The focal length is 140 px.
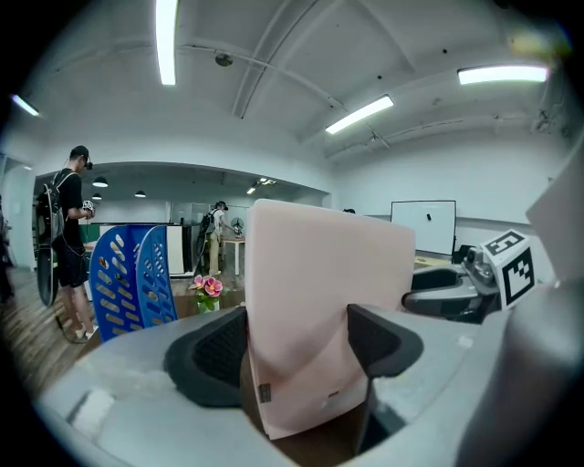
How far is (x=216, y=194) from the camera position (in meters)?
5.050

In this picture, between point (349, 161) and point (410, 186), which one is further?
point (349, 161)

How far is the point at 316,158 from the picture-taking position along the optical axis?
11.028ft

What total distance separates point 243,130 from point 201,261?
3054mm

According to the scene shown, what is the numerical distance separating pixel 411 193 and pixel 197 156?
4076 millimetres

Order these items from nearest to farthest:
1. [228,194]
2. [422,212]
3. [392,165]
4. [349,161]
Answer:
[422,212] → [392,165] → [349,161] → [228,194]

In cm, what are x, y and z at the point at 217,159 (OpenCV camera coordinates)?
(-149.6, -149.9, 217.9)

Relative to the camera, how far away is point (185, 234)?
2096 millimetres

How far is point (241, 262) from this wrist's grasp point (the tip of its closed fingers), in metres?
3.749

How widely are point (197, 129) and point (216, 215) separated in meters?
1.750

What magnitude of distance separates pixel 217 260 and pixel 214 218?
81.9 centimetres

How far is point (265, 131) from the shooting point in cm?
258.2

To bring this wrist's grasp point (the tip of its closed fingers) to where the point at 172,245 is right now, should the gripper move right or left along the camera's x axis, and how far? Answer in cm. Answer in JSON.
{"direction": "left", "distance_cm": 217.6}

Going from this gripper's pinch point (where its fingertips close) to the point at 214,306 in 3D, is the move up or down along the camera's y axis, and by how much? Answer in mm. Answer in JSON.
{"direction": "down", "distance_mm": 153}

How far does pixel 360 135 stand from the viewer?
2465mm

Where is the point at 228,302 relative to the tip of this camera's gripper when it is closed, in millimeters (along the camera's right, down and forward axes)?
(-281, 203, 378)

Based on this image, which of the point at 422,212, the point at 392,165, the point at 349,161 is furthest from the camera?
the point at 349,161

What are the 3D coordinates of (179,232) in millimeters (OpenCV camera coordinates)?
(-2034, -107, 1957)

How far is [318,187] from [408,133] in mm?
2374

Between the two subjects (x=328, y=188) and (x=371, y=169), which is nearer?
(x=371, y=169)

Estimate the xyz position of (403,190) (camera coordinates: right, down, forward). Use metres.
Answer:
(2.113, -0.956, 2.241)

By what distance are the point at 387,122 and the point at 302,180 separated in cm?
221.5

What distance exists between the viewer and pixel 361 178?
3.004 meters

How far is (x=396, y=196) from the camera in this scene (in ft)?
7.800

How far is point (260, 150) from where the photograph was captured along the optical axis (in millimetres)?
2590

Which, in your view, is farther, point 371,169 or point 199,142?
point 371,169

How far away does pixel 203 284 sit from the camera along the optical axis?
0.343m
